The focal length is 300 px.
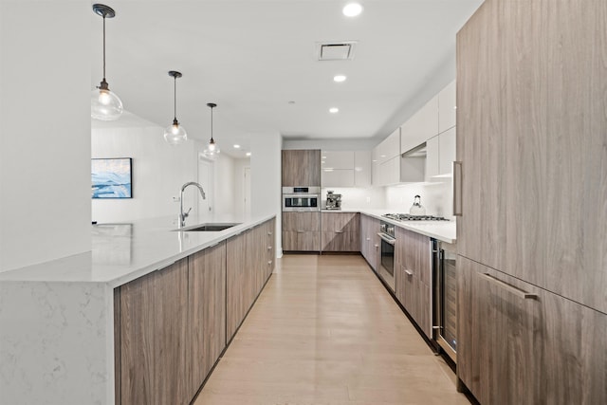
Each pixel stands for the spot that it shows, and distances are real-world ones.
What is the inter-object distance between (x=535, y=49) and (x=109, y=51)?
304 centimetres

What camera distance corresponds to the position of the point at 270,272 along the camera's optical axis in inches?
165

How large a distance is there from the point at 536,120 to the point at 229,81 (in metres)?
2.91

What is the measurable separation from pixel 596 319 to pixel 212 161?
7.87 meters

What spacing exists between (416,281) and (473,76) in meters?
1.60

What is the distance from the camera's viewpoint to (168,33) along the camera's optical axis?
2320 mm

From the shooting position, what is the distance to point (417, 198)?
4.23 metres

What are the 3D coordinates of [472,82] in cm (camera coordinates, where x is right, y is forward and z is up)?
(86, 154, 62)

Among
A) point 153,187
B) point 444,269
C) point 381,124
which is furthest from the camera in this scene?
point 153,187

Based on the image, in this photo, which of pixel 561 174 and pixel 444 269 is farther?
pixel 444 269

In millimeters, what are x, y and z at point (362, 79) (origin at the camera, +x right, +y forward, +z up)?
(624, 3176, 1299)

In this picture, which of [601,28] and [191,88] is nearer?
[601,28]

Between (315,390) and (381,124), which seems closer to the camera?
(315,390)

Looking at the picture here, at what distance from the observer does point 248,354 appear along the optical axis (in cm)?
211

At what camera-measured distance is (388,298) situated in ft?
10.8

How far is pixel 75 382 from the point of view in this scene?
0.87m

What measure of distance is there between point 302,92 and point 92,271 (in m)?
3.10

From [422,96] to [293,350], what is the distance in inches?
123

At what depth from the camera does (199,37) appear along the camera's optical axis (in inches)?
93.4

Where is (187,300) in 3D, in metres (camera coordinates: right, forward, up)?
(-0.55, 1.42, -0.46)

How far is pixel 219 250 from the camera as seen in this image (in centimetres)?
193

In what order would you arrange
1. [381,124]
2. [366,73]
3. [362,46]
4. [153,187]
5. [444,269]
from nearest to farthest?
[444,269] → [362,46] → [366,73] → [381,124] → [153,187]

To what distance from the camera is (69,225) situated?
1.23m
